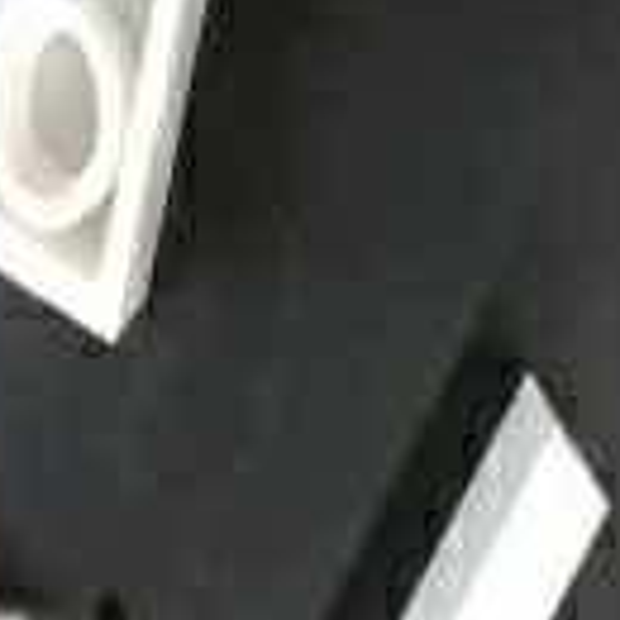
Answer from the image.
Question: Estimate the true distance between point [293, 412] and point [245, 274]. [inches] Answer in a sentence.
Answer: A string stretched from point [293, 412] to point [245, 274] would measure 1.1 inches.

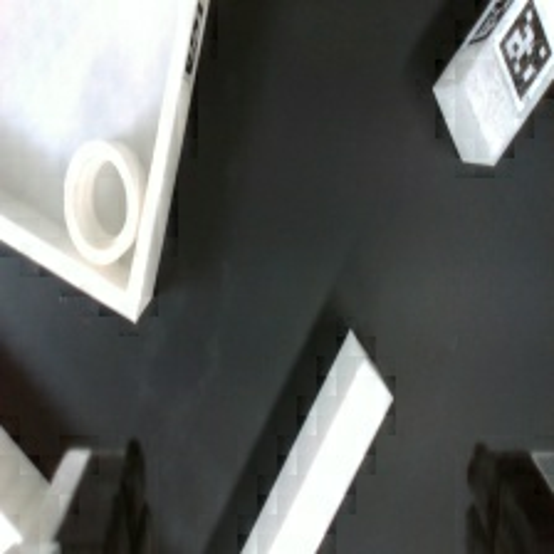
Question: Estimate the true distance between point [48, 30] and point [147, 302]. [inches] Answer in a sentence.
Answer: A string stretched from point [48, 30] to point [147, 302] would measure 3.6 inches.

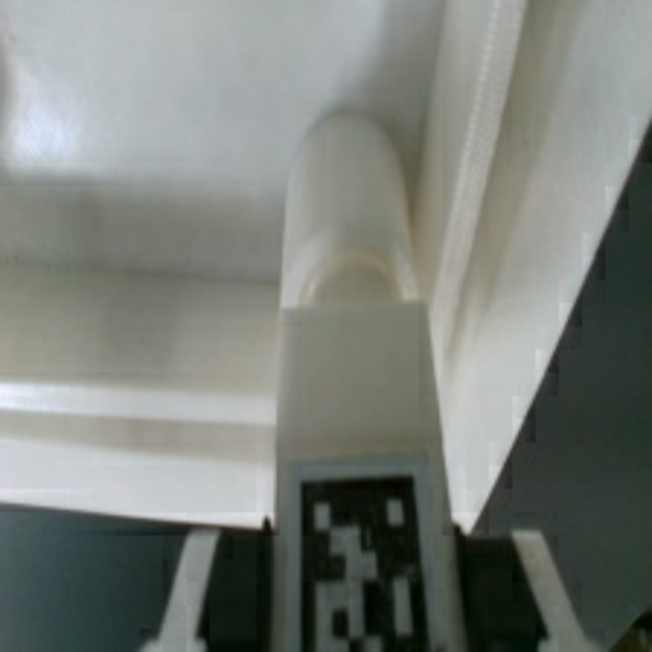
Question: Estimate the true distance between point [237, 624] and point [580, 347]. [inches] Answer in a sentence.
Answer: A string stretched from point [237, 624] to point [580, 347] would measure 5.7 inches.

